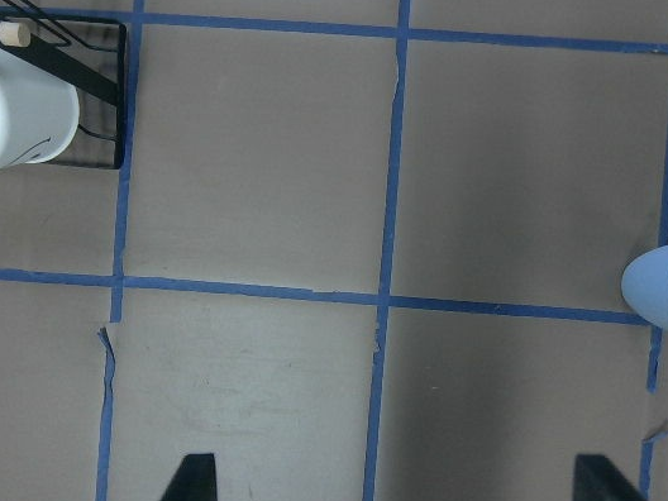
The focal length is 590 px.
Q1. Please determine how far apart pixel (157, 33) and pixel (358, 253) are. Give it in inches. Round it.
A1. Best guess: 11 inches.

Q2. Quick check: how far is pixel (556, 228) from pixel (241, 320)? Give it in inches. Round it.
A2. Looks like 11 inches.

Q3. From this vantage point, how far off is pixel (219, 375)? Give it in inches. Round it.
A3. Roughly 21 inches from the viewpoint.

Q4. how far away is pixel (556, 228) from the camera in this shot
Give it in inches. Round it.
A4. I'd say 20 inches.

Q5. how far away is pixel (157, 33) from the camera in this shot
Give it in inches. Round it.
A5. Around 21 inches.

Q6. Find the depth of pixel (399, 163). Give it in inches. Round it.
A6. The camera is 21 inches from pixel (399, 163).

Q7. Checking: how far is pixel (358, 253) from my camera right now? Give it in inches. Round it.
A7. It's about 21 inches away.

